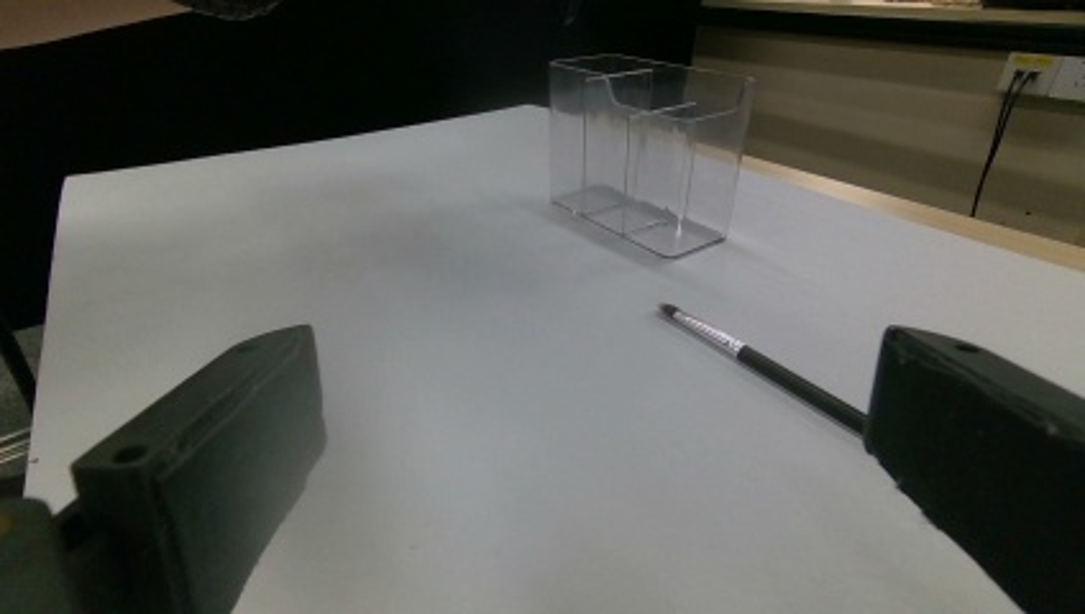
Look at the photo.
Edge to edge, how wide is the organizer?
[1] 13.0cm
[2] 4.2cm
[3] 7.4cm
[1]
